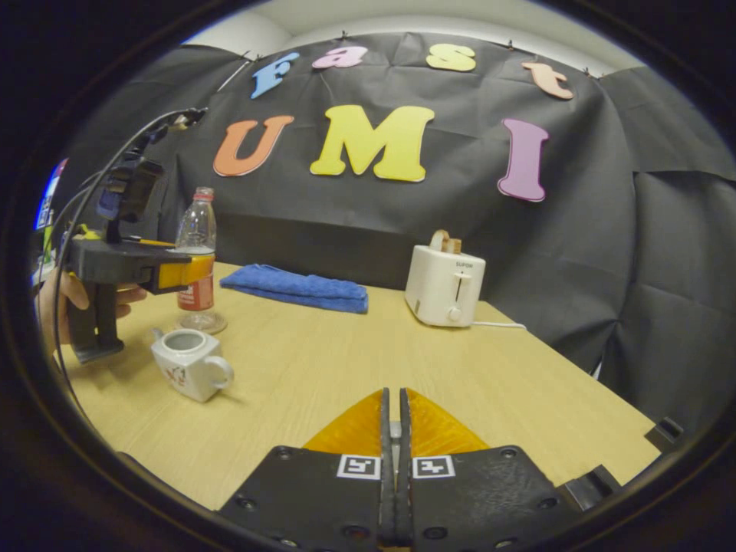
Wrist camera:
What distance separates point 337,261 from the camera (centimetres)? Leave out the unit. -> 71.7
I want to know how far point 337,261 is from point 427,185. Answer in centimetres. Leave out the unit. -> 35.7
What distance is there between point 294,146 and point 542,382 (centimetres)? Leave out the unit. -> 91.9
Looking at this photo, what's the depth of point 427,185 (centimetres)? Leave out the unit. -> 62.2
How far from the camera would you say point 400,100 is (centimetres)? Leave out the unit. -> 59.3
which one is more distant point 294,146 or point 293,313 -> point 294,146
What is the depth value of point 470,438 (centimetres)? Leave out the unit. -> 7.6
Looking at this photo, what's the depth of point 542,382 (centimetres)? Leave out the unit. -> 26.1
